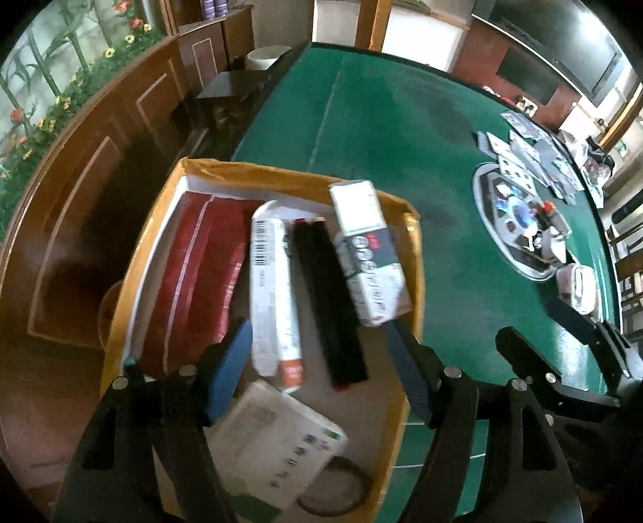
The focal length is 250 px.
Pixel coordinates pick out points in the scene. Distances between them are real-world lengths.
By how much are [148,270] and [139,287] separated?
0.017m

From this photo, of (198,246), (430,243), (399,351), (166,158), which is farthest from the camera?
(166,158)

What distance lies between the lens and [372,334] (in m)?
0.198

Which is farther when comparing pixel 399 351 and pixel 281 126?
pixel 281 126

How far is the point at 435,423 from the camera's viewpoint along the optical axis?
6.3 cm

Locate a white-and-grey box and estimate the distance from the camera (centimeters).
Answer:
(370, 258), 18.3 centimeters

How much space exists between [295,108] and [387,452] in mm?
423

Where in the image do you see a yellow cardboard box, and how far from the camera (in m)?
(261, 173), 0.203 m

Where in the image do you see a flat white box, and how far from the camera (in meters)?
[277, 439], 0.131 meters

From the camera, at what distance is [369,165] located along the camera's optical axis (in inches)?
11.14

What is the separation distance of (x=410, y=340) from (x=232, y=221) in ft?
0.553

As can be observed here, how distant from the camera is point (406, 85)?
0.386m

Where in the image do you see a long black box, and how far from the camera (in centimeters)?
(330, 306), 19.9 centimeters

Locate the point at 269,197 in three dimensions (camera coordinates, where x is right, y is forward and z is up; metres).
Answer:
(-0.045, 0.219, 0.061)

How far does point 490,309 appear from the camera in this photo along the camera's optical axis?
0.743ft

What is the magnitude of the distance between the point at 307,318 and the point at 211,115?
1.114 meters

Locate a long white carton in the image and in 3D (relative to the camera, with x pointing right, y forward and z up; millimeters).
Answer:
[273, 282], at (-34, 184, -13)

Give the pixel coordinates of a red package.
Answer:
(193,274)

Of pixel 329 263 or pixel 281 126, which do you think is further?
pixel 281 126

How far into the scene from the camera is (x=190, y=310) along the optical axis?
0.167 m

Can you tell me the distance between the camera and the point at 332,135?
0.298m

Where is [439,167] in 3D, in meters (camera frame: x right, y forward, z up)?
(0.166, 0.294, 0.132)

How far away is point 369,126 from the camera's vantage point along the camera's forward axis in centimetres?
31.3
